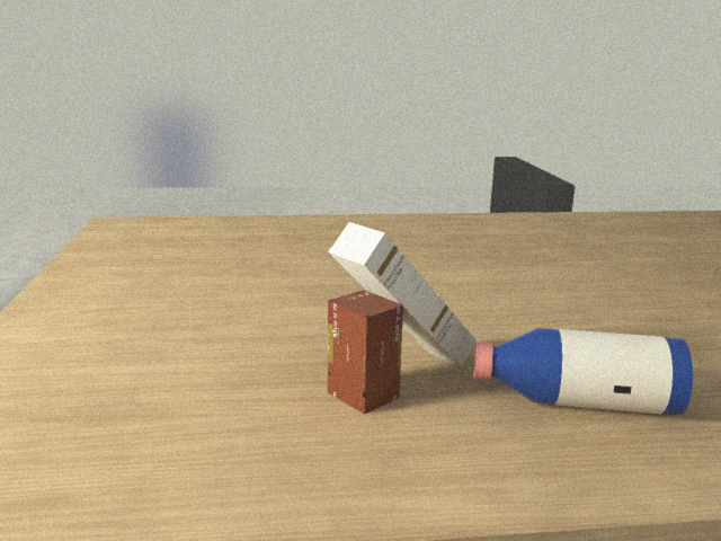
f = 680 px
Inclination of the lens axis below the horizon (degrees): 19°
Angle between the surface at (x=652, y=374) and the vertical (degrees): 25°
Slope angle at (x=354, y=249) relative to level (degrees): 45°
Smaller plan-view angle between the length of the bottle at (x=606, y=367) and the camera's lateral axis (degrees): 8°
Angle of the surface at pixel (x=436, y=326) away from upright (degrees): 0°
